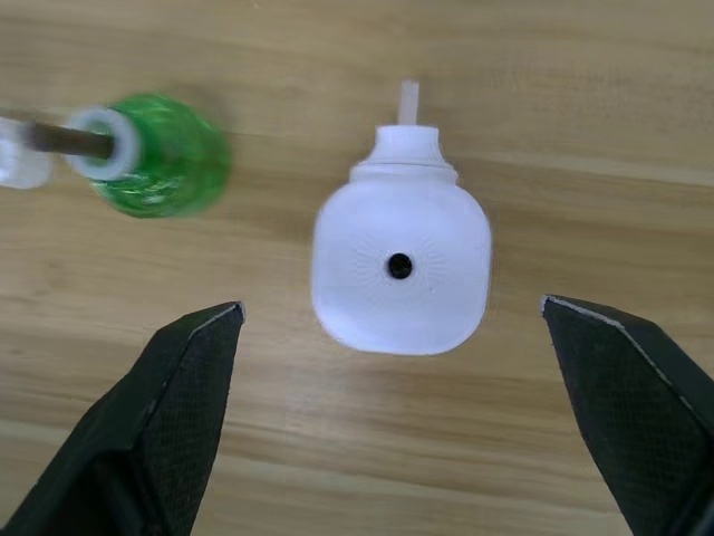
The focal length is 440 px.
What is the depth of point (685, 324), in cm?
16.0
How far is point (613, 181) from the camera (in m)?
0.156
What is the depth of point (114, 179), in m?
0.126
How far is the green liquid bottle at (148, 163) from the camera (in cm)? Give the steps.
Actual span ≈ 3.9 cm
Edge pixels: (148, 94), (148, 217)
Span in pixels = 217 − 94 = 123 px
Depth = focal length × actual span / span in pixels = 440 × 3.9 / 123 = 14.0 cm
